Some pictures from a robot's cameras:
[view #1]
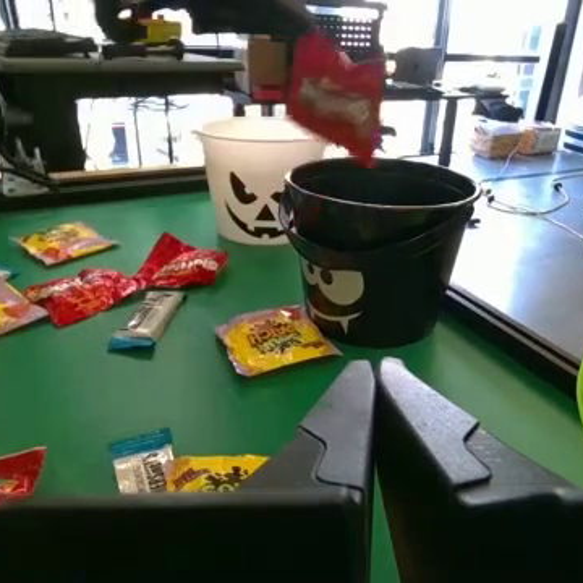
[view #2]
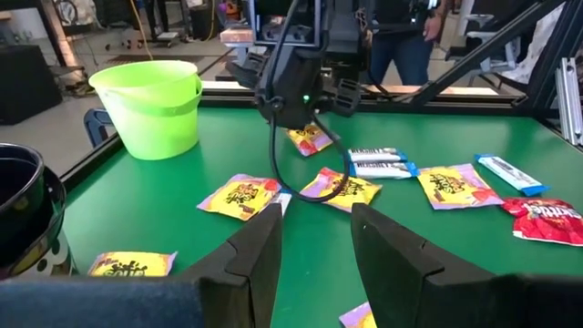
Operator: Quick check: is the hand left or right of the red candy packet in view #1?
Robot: right
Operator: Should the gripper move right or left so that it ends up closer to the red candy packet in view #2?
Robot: right
